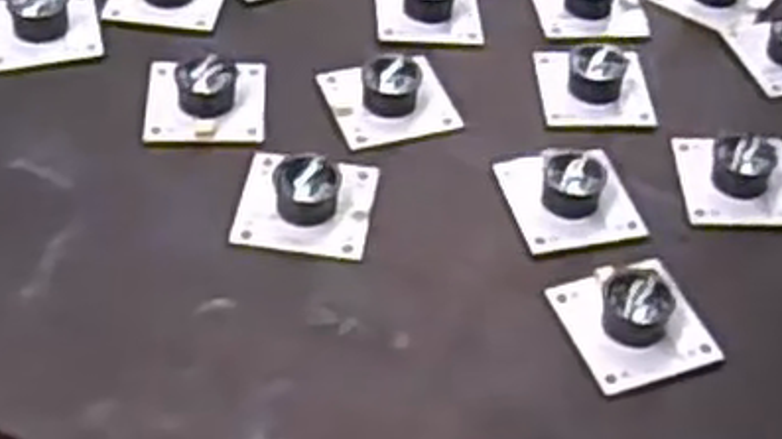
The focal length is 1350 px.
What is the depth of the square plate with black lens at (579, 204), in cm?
47.1
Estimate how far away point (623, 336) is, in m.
0.417
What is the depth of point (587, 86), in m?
0.513
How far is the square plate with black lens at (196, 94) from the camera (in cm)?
49.6
